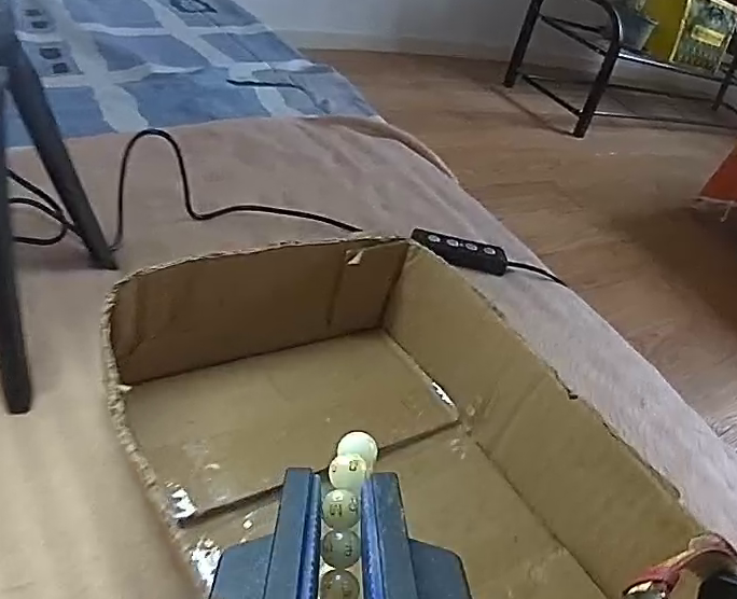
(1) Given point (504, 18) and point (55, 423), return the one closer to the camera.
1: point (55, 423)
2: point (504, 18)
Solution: 1
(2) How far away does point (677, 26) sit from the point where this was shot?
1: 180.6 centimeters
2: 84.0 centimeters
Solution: 1
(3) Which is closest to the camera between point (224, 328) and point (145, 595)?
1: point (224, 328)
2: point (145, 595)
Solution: 2
